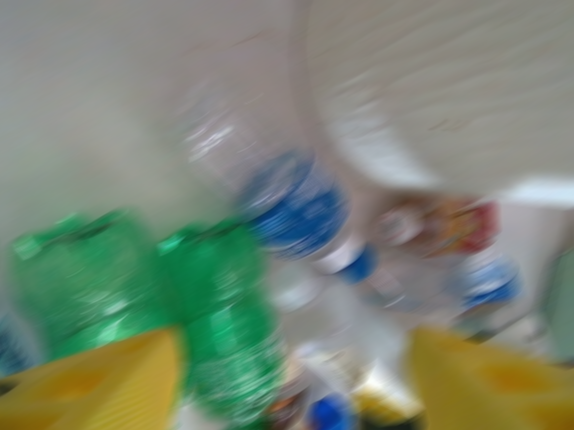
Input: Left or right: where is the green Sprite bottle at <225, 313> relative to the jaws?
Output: Hmm, left.
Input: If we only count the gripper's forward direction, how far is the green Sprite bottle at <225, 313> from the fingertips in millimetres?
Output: The green Sprite bottle at <225, 313> is 85 millimetres ahead.
